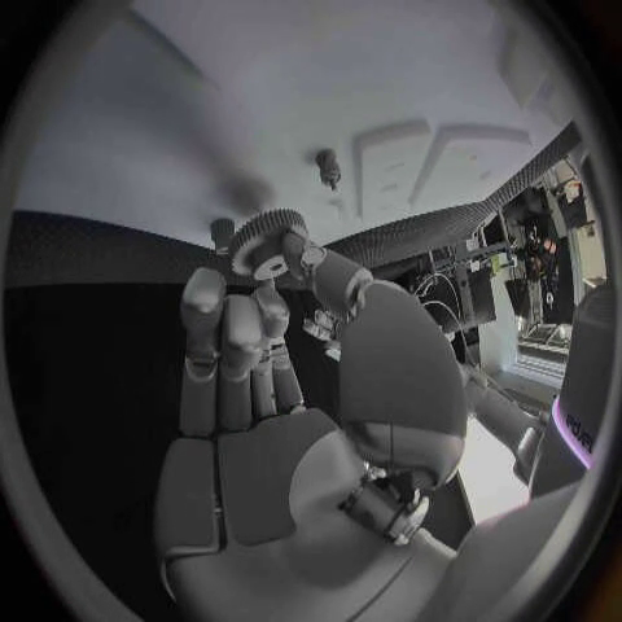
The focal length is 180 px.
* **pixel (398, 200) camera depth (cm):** 16.4
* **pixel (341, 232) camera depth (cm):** 24.1
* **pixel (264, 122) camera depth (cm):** 6.8
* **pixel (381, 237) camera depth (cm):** 31.4
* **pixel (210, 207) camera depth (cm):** 11.6
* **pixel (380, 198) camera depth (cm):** 15.7
